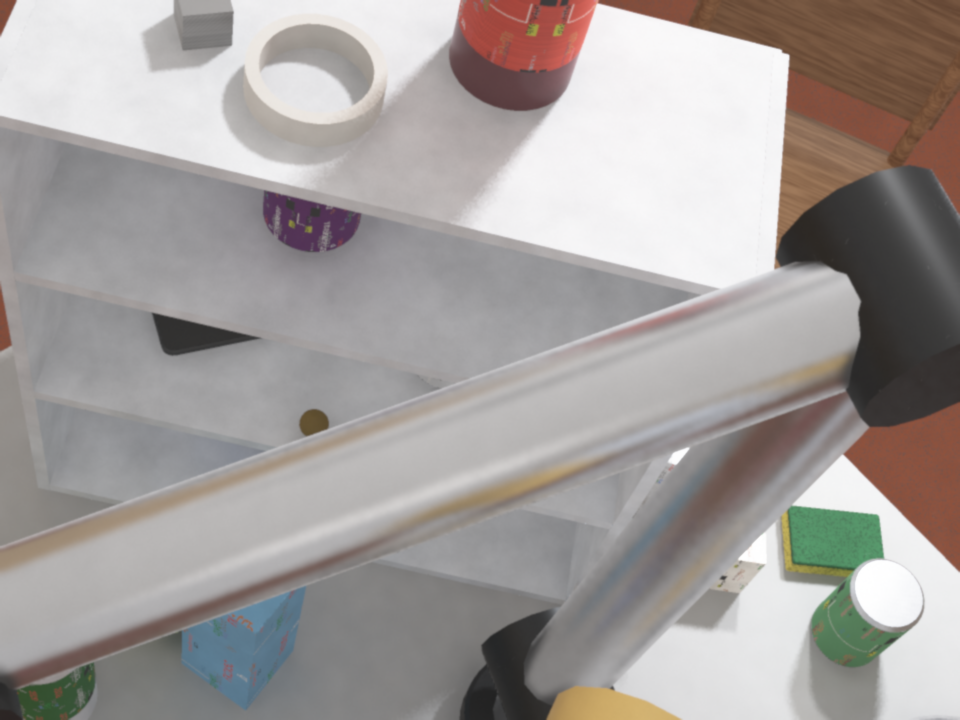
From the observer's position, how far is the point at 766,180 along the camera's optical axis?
1.029 m

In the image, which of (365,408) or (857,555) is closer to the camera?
(365,408)

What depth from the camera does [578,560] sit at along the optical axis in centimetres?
142.9

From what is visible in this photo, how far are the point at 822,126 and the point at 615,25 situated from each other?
1.448m

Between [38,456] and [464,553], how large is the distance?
1.354ft

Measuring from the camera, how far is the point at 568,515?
4.239 feet

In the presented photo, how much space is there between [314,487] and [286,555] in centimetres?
3.7

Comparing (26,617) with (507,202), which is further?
(507,202)

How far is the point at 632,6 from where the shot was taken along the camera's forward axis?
3.149 meters

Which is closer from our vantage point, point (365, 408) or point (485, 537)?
point (365, 408)

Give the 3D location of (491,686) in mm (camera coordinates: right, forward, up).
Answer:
(11, 1368, -300)

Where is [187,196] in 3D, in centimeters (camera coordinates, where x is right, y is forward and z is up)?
(-22.8, 116.2, 12.8)

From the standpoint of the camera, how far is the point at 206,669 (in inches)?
52.37

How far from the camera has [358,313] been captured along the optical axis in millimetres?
1136

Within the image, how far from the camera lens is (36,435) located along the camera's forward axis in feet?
4.357

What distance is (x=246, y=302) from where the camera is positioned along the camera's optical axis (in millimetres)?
1123

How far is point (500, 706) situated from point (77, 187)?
0.580m
